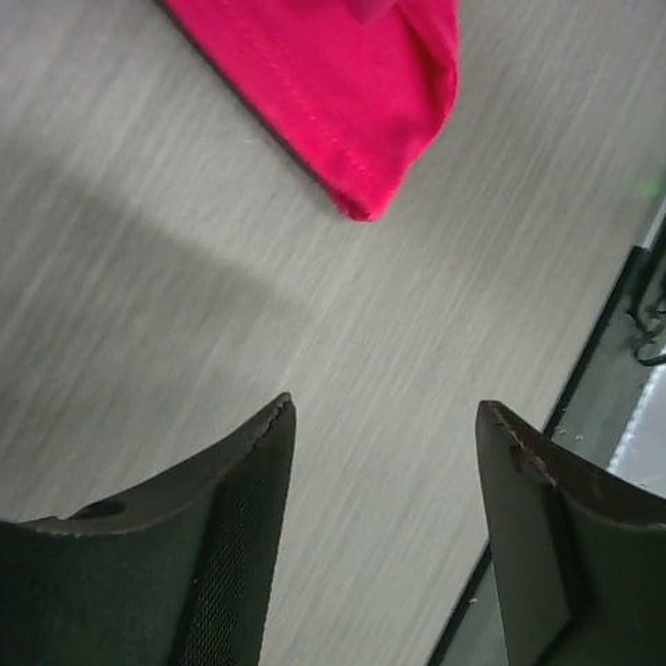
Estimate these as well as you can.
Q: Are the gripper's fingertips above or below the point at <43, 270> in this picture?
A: below
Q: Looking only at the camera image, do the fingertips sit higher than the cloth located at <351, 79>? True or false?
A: false
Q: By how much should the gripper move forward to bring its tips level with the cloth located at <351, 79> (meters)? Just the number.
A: 0.089
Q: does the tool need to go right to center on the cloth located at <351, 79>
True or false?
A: false
